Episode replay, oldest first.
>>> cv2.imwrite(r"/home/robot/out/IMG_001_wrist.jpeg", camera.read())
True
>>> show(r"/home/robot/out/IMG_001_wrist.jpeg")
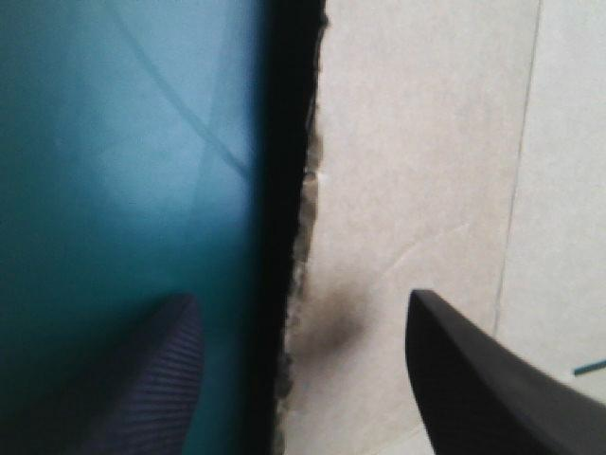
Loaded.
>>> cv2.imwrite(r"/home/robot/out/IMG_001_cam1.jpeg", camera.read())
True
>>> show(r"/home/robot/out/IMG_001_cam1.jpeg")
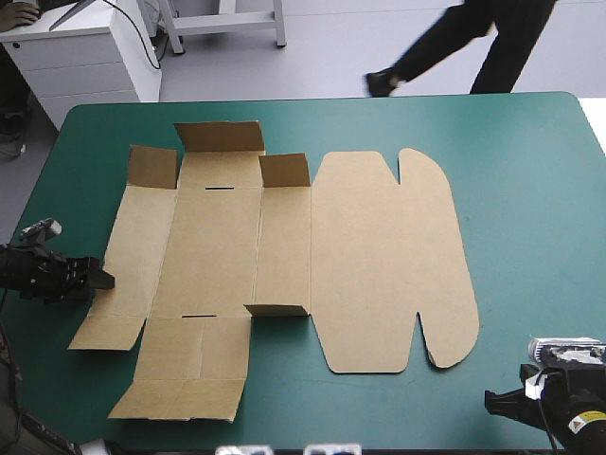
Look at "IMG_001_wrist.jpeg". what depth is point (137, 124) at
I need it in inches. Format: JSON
{"answer_in": 4.3}

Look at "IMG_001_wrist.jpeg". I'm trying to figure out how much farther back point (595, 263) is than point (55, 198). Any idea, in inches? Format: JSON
{"answer_in": 4.4}

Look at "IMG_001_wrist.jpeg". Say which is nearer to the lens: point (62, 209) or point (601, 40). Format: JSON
{"answer": "point (62, 209)"}

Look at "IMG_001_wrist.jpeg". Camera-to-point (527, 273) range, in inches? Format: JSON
{"answer_in": 7.7}

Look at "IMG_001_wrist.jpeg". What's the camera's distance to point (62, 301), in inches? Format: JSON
{"answer_in": 4.3}

